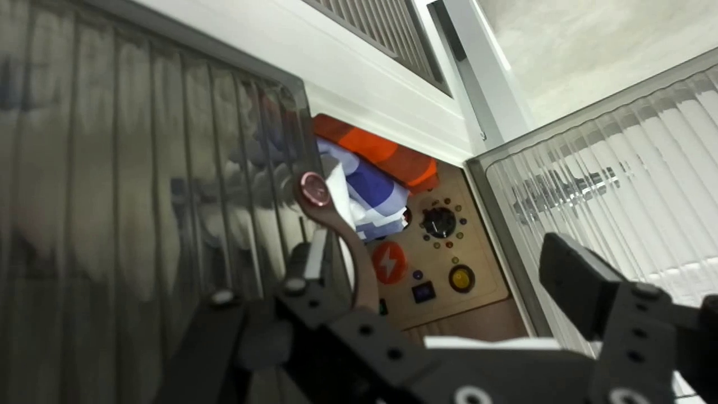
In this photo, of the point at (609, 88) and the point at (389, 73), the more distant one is the point at (609, 88).
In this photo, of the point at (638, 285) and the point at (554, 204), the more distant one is the point at (554, 204).
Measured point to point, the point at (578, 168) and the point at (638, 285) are 22.6 cm apart.
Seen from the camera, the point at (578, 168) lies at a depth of 32.6 cm.
